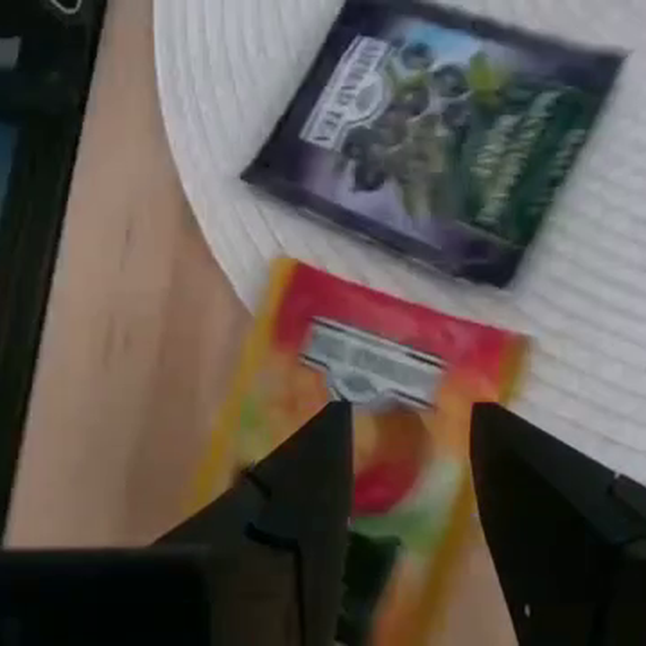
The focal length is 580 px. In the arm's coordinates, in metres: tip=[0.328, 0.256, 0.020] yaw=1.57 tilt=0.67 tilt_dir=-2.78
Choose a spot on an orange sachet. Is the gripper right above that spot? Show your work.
Orange sachet: pixel (365, 404)
Where the gripper would land: (436, 431)
Gap right in the image ≈ -0.016 m
Gap up in the image ≈ 0.006 m
Image right, in the arm's axes = (cos(yaw), sin(yaw)) = (cos(1.57), sin(1.57)) = (0.001, 1.000)
Image up, in the arm's axes = (-sin(yaw), cos(yaw)) = (-1.000, 0.001)
Move = gap right * image right + gap up * image up = -0.016 * (0.001, 1.000) + 0.006 * (-1.000, 0.001) = (-0.006, -0.016) m
Target = tip + move = (0.328, 0.256) + (-0.006, -0.016) = (0.322, 0.240) m
Distance to move = sqrt((-0.006)^2 + (-0.016)^2) = 0.017 m
Lined up (within 0.02 m)? 0.017 < 0.02, so yes
